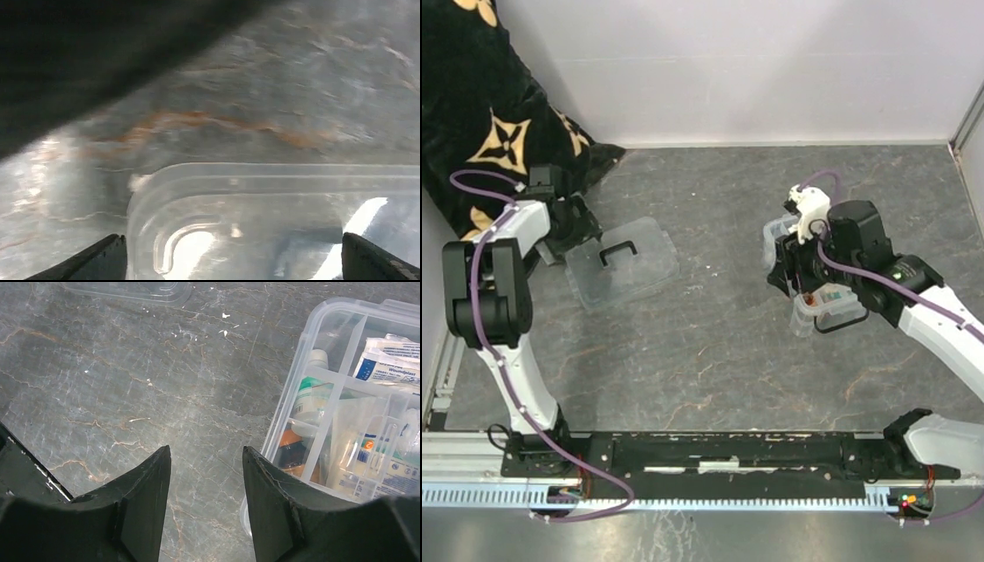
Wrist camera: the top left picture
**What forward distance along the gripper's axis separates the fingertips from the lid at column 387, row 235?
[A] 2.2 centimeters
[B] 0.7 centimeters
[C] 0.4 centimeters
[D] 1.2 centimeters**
A

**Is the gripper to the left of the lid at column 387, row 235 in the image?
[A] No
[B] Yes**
B

